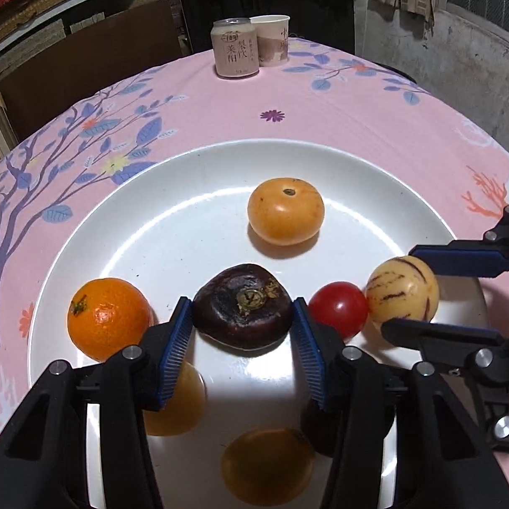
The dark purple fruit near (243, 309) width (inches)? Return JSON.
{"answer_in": 1.6}
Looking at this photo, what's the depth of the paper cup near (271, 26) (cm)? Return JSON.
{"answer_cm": 28.0}
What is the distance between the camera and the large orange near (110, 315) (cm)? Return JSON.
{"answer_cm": 10.2}
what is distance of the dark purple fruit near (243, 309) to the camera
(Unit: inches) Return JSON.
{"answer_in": 4.4}
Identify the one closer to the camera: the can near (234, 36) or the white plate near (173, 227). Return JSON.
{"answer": "white plate"}
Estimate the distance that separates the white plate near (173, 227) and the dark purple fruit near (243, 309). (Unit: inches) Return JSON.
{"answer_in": 3.2}
